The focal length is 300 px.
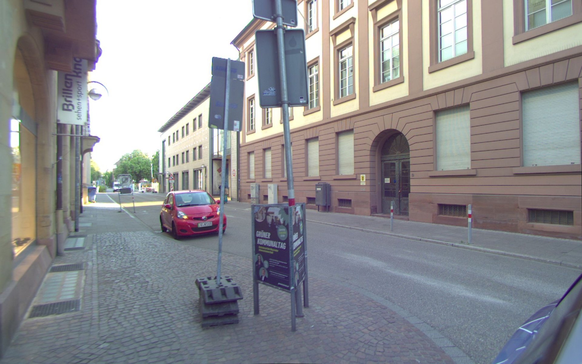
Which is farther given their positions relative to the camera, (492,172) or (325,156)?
(325,156)

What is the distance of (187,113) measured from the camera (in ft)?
135

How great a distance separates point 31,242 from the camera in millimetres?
5442

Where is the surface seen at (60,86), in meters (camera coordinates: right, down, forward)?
(-4.64, -1.80, 6.15)

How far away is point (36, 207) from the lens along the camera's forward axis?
570 centimetres

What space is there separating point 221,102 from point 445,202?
970 centimetres

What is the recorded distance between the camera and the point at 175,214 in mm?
9215

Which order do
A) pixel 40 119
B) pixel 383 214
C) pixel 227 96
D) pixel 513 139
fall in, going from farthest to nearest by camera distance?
pixel 383 214 → pixel 513 139 → pixel 40 119 → pixel 227 96

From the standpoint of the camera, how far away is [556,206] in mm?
8171

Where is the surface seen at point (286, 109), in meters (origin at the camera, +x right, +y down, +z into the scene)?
(0.00, -0.76, 3.45)

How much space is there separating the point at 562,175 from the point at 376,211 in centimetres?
676

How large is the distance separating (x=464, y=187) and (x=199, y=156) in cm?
3133

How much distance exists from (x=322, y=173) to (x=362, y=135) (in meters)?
3.35

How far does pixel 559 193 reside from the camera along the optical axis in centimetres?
817

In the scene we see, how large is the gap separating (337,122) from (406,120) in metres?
4.15

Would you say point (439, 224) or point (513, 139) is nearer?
point (513, 139)

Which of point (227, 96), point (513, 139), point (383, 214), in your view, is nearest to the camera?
point (227, 96)

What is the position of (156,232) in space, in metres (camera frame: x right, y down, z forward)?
(-4.15, 1.66, 9.54)

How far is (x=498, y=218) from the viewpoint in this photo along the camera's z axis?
30.6 ft

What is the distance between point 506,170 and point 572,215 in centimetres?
189

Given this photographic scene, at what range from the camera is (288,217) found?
14.6 meters

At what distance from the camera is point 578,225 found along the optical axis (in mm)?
7782

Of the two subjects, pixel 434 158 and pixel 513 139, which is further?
pixel 434 158
